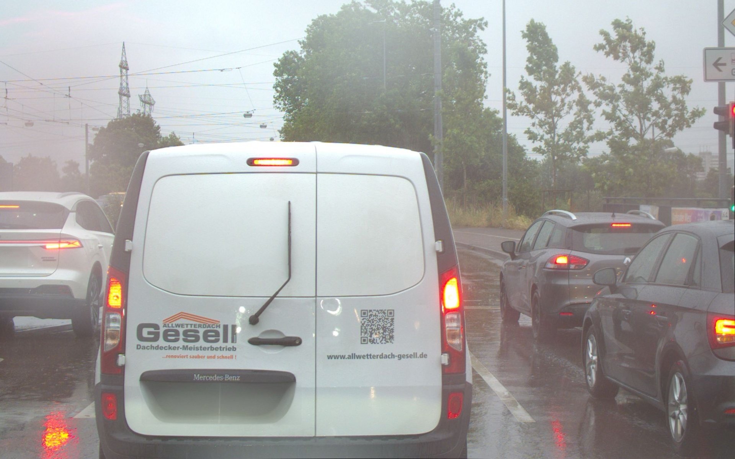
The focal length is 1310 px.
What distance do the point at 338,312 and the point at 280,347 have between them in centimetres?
30

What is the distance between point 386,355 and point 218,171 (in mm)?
1100

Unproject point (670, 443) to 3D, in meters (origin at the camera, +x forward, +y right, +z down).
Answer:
(7.60, 1.77, 1.26)

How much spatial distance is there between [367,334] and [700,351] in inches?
98.7

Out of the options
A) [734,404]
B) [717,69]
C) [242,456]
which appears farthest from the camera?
[717,69]

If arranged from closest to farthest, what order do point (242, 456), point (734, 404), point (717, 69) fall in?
1. point (242, 456)
2. point (734, 404)
3. point (717, 69)

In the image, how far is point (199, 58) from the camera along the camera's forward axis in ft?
19.0

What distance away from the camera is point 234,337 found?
18.9 feet

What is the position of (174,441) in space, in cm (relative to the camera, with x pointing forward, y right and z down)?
(573, -83, 94)

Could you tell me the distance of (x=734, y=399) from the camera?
7241 millimetres

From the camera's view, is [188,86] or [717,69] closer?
[188,86]

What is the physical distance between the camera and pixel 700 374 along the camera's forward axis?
7.43m

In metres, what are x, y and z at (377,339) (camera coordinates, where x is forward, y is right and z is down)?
(5.78, 0.05, 0.50)

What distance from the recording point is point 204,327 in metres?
5.78

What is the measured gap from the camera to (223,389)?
5755mm

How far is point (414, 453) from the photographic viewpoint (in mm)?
5738

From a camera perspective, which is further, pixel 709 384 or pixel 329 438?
pixel 709 384

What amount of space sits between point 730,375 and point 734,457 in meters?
0.47

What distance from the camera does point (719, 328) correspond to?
24.2 ft

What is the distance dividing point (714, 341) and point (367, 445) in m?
2.49

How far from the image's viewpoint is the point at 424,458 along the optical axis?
5.72 metres

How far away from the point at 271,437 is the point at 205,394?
350 mm

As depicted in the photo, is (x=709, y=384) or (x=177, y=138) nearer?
(x=177, y=138)
